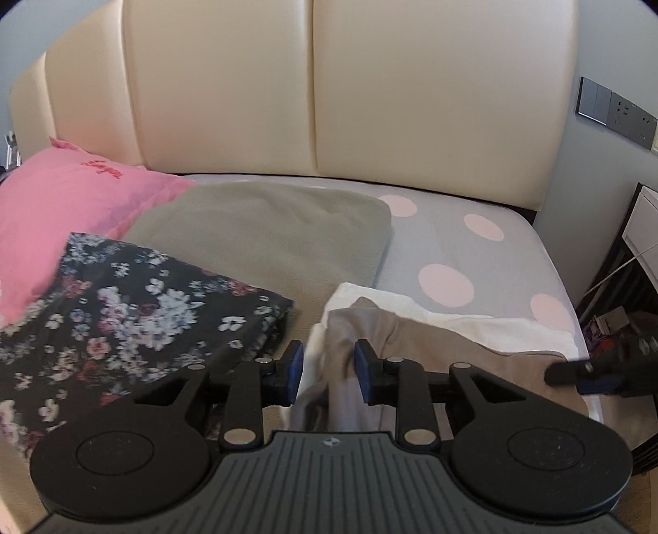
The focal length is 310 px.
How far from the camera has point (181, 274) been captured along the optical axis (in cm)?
23.3

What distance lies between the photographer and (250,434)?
0.062 meters

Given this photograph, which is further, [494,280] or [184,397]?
[494,280]

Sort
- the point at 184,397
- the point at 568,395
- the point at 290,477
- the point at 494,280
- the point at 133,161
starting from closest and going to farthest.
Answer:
the point at 290,477
the point at 184,397
the point at 568,395
the point at 494,280
the point at 133,161

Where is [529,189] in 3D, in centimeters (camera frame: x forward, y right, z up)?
(47.0, 36.6, 15.8)

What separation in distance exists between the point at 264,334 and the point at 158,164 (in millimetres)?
618

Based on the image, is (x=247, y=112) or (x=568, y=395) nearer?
(x=568, y=395)

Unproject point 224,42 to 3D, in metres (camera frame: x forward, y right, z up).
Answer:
(0.410, -0.193, 0.416)

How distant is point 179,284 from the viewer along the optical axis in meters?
0.223

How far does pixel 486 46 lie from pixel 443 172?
24.3 cm

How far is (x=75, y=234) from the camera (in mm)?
253

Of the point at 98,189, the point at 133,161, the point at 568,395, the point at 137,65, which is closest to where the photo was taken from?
the point at 568,395

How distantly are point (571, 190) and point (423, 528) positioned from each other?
28.53 inches

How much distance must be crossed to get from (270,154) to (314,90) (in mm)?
151

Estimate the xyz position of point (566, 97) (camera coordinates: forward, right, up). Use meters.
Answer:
(0.341, 0.400, 0.301)

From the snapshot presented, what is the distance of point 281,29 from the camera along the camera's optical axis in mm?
384

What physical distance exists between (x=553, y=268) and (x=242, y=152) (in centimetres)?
57.9

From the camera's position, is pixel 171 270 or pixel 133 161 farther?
pixel 133 161

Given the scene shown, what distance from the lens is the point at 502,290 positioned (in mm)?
323

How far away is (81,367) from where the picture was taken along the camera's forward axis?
5.88 inches

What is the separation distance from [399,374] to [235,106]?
562 mm

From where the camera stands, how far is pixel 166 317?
0.196 metres

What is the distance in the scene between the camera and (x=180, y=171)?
23.88 inches
